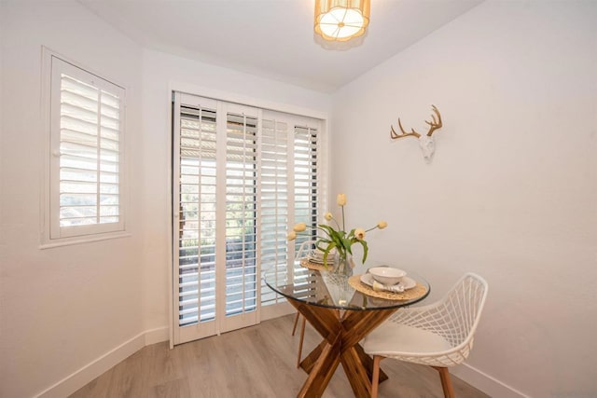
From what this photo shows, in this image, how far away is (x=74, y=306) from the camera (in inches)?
61.8

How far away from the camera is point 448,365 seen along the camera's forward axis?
1152 mm

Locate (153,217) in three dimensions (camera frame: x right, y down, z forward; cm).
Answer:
(-124, 16, 204)

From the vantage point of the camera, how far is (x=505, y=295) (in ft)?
4.87

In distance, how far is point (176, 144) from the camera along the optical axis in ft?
6.70

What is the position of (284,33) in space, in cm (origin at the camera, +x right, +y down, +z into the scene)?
(-11, -128, 185)

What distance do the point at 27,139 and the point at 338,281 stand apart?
194cm

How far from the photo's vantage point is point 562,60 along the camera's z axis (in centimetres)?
127

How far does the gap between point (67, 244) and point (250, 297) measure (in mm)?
1477

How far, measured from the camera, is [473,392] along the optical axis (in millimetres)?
1561

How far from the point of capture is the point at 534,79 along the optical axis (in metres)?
1.36

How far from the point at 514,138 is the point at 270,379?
220cm

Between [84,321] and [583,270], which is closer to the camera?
[583,270]

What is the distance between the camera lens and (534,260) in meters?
1.36

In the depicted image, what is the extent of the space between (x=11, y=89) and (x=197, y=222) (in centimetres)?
131

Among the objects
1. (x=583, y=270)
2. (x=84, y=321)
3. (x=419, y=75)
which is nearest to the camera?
(x=583, y=270)

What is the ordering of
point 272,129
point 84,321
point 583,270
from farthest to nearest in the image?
point 272,129
point 84,321
point 583,270

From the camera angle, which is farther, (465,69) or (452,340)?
(465,69)

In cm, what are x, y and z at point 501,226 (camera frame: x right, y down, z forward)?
(126, 17, 149)

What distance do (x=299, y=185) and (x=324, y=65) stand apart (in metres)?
1.21

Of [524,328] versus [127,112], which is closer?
[524,328]

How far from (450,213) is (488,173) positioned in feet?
1.17

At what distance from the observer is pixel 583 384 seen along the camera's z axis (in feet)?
4.02
